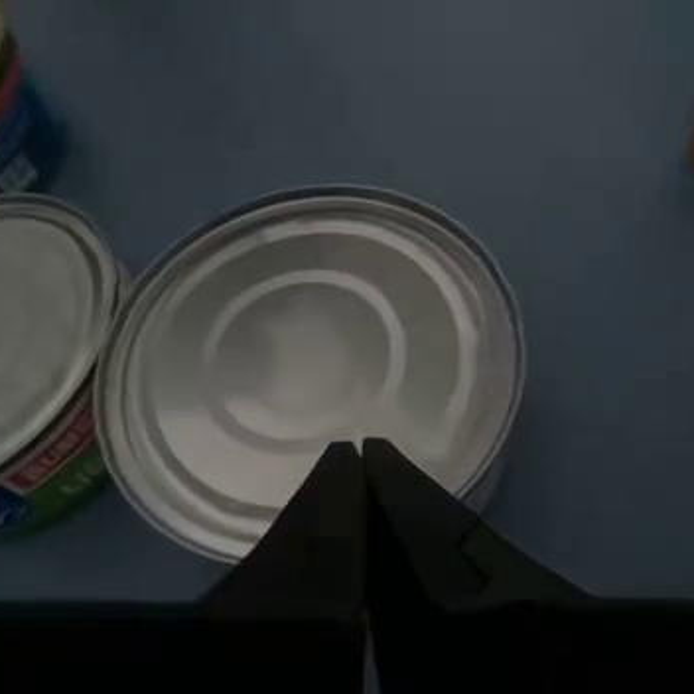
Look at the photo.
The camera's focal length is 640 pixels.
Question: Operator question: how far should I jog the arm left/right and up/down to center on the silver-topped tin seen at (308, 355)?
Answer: left 7 millimeters; up 9 millimeters

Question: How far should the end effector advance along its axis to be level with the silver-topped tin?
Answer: 31 millimeters

